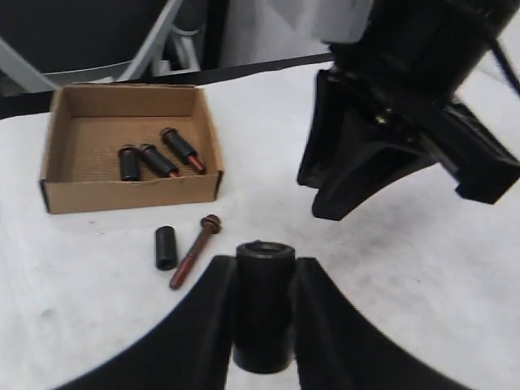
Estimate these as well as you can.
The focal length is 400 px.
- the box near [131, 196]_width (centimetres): 16
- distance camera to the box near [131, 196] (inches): 14
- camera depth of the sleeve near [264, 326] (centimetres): 11
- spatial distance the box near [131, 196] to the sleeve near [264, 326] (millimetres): 277
